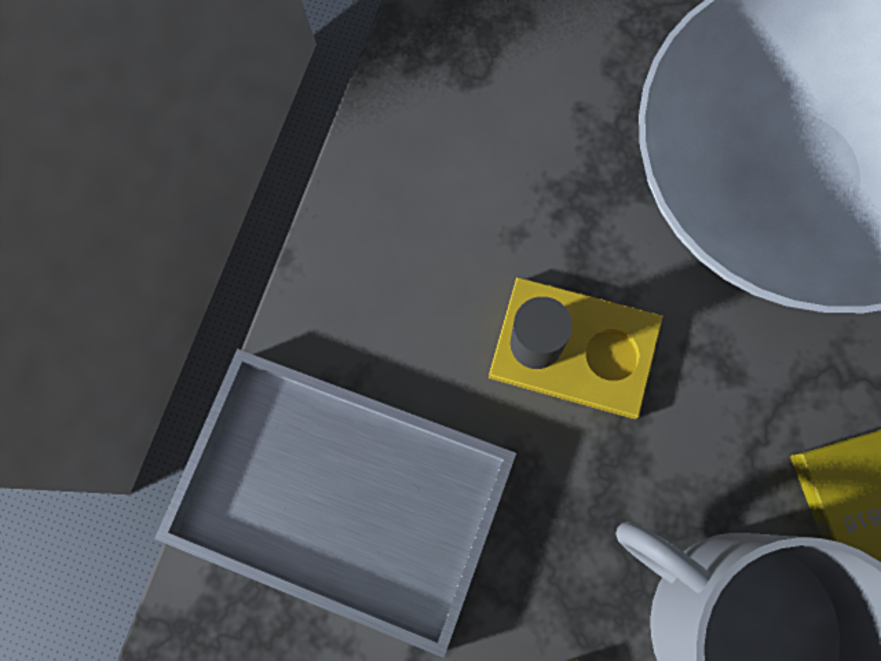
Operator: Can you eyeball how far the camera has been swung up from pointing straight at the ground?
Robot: 13 degrees
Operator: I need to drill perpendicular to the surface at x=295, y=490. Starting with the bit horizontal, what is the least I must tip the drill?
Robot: 90 degrees
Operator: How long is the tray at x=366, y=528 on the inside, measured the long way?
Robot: 14.1 cm
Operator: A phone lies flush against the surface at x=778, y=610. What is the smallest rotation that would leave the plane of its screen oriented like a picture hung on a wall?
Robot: 90 degrees
